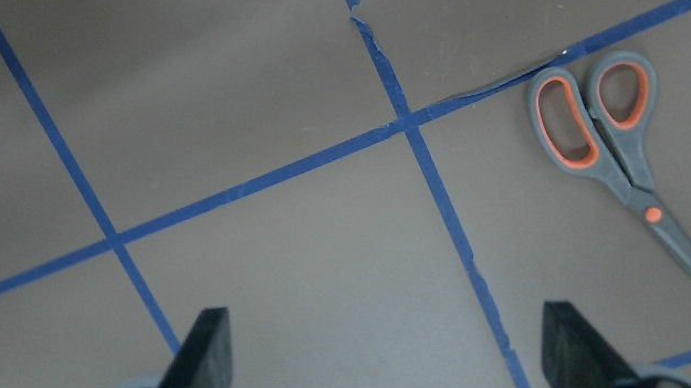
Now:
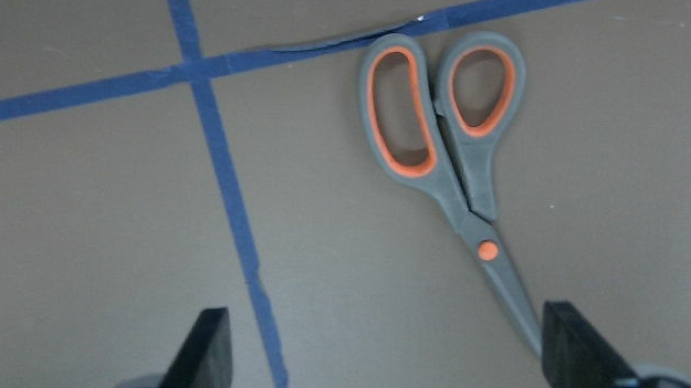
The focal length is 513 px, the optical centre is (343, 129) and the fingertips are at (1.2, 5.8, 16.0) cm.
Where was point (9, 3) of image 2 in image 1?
[276, 104]
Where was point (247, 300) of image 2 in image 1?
[468, 283]
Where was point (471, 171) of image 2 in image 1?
[628, 155]
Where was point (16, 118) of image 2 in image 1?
[290, 179]
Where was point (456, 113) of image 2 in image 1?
[606, 115]
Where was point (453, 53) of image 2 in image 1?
[596, 72]
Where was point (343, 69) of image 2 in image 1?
[513, 100]
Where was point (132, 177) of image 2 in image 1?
[372, 206]
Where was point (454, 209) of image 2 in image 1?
[620, 187]
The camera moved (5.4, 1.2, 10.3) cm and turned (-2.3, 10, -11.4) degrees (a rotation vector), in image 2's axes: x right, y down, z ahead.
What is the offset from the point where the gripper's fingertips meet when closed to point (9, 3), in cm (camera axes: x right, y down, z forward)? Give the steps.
Same point in image 1: (276, 104)
Lens distortion: small
Without the rotation = (276, 104) rotated by (2.3, -10, 11.4) degrees = (191, 60)
Disparity in x = 191 - 9 = 182 px
Pixels from centre = 191 - 343 = -152 px
Depth = (focal length × move right - pixels from centre × move ahead) / disparity = (513 × 5.4 - (-152) × 10.3) / 182 = (2770.2 - (-1565.6)) / 182 = 4335.8 / 182 = 23.8 cm
Right of the camera = (x - centre x) × depth / focal length = (9 - 343) × 23.8 / 513 = -15.5 cm
Down from the camera = (y - centre y) × depth / focal length = (3 - 129) × 23.8 / 513 = -5.8 cm
From the fingertips = (right, down, depth) - fingertips = (-15.5, -5.8, 23.8) - (1.2, 5.8, 16.0) = (-16.7, -11.6, 7.8) cm
Is that point where the fingertips would close? no
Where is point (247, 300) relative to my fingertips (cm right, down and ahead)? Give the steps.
Same point in image 1: (468, 283)
Lens distortion: small
Without the rotation = (468, 283) rotated by (2.3, -10, 11.4) degrees = (346, 270)
Disparity in x = 346 - 247 = 99 px
Pixels from centre = 346 - 343 = 3 px
Depth = (focal length × move right - pixels from centre × move ahead) / disparity = (513 × 5.4 - 3 × 10.3) / 99 = (2770.2 - 30.9) / 99 = 2739.3 / 99 = 27.7 cm
Right of the camera = (x - centre x) × depth / focal length = (247 - 343) × 27.7 / 513 = -5.2 cm
Down from the camera = (y - centre y) × depth / focal length = (300 - 129) × 27.7 / 513 = 9.2 cm
From the fingertips = (right, down, depth) - fingertips = (-5.2, 9.2, 27.7) - (1.2, 5.8, 16.0) = (-6.4, 3.4, 11.7) cm
Is that point where the fingertips would close? no
